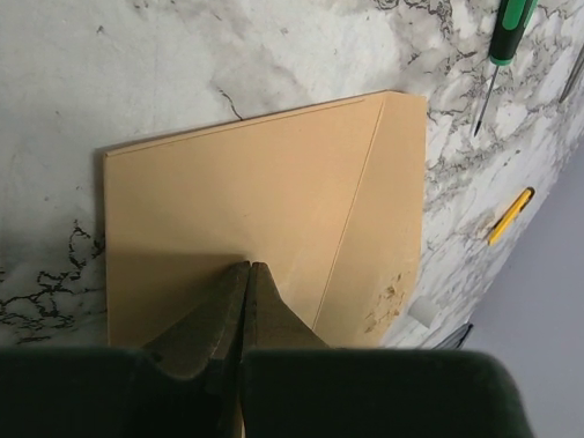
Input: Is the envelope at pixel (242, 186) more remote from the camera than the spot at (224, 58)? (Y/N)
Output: Y
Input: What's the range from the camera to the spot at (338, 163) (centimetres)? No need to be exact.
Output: 16 cm.
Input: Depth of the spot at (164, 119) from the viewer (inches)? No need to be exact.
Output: About 4 in from the camera.
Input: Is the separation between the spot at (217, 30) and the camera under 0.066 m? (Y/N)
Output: N
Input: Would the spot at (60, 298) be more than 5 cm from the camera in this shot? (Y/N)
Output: Y
